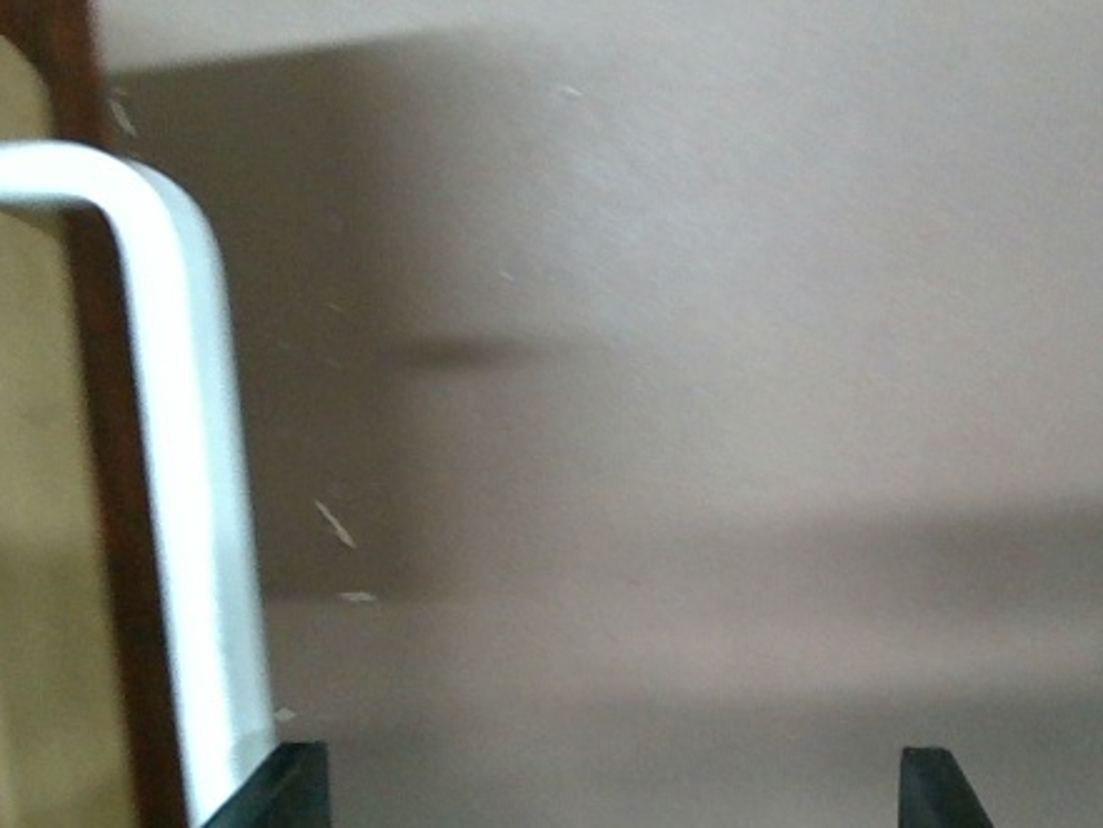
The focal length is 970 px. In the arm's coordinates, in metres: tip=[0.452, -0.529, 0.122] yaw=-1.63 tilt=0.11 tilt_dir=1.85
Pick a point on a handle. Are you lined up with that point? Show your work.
Handle: pixel (186, 471)
Where the gripper would land: (687, 556)
Offset right in the image: about -0.075 m
Offset up in the image: about 0.051 m
Image right, in the arm's axes = (cos(yaw), sin(yaw)) = (cos(-1.63), sin(-1.63)) = (-0.059, -0.998)
Image up, in the arm's axes = (-sin(yaw), cos(yaw)) = (0.998, -0.059)
Move = offset right * image right + offset up * image up = -0.075 * (-0.059, -0.998) + 0.051 * (0.998, -0.059) = (0.055, 0.072) m
Target = tip + move = (0.452, -0.529) + (0.055, 0.072) = (0.507, -0.457) m
Length of the move = sqrt(0.055^2 + 0.072^2) = 0.091 m
Lined up (within 0.02 m)? 0.091 >= 0.02, so no
